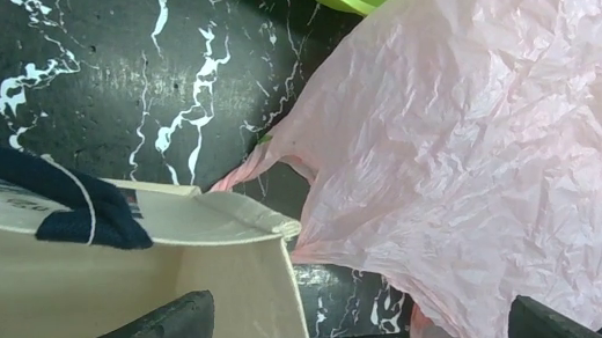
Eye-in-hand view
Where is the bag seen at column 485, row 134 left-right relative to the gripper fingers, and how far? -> 8.2 centimetres to the right to line up with the bag seen at column 485, row 134.
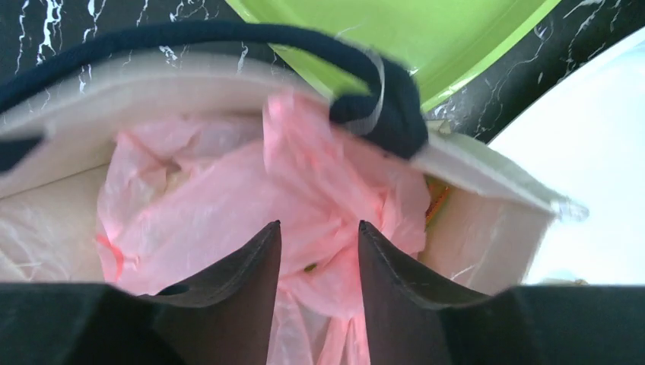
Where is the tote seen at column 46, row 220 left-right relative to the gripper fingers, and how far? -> 20.6 centimetres to the left to line up with the tote seen at column 46, row 220.
